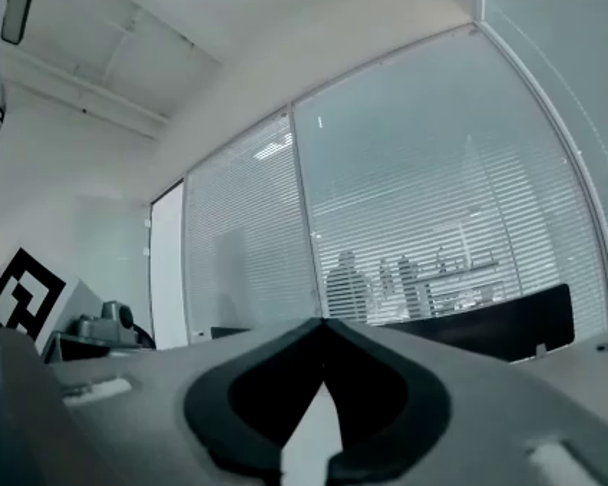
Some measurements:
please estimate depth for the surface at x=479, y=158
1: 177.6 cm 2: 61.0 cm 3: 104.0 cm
2
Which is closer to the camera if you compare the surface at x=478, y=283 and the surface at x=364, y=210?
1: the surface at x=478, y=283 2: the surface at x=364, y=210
1
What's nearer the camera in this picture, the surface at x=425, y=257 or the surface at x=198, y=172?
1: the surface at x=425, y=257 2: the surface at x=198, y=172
1
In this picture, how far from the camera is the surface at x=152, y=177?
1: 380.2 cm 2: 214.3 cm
2
